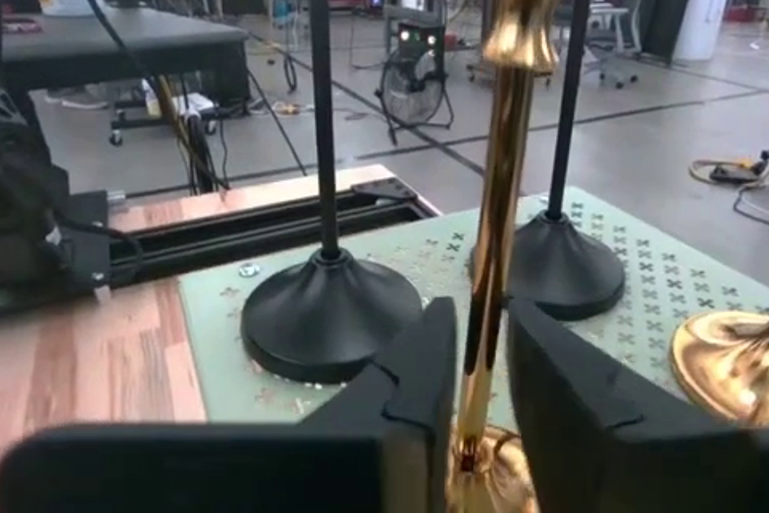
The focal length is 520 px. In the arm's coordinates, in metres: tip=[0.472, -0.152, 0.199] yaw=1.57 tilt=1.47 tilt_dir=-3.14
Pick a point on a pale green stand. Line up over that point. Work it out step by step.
Pale green stand: pixel (648, 317)
Going straight down, the gripper lands at: (485, 321)
Offset right in the image ≈ 0.074 m
Offset up in the image ≈ 0.081 m
Image right, in the arm's axes = (cos(yaw), sin(yaw)) = (cos(1.57), sin(1.57)) = (0.001, 1.000)
Image up, in the arm's axes = (-sin(yaw), cos(yaw)) = (-1.000, 0.001)
Move = offset right × image right + offset up × image up = 0.074 × (0.001, 1.000) + 0.081 × (-1.000, 0.001) = (-0.081, 0.074) m
Target = tip + move = (0.472, -0.152) + (-0.081, 0.074) = (0.391, -0.078) m
Distance to move = √((-0.081)² + 0.074²) = 0.110 m
Lined up before the move (within 0.02 m)? 0.110 ≥ 0.02, so no
